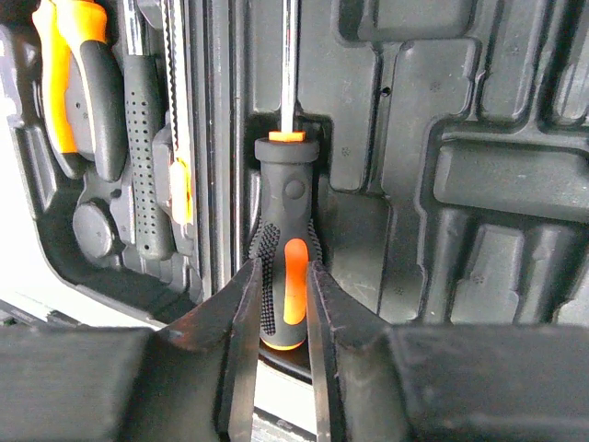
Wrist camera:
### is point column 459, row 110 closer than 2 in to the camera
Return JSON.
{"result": false}

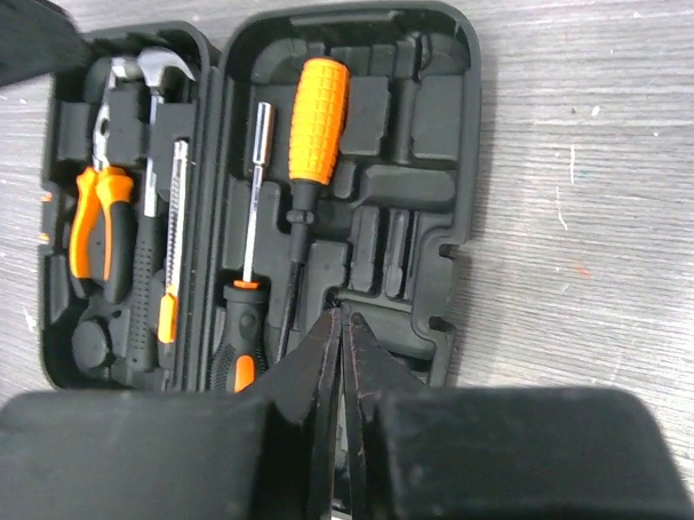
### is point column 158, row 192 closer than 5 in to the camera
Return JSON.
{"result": false}

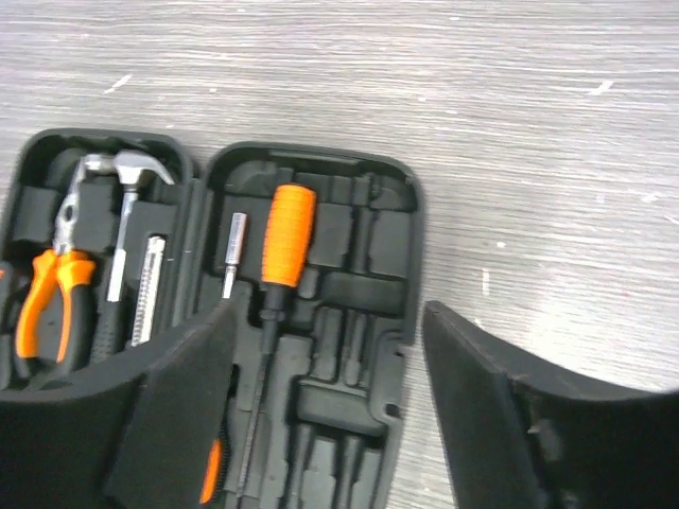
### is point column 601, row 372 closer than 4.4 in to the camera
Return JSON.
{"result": false}

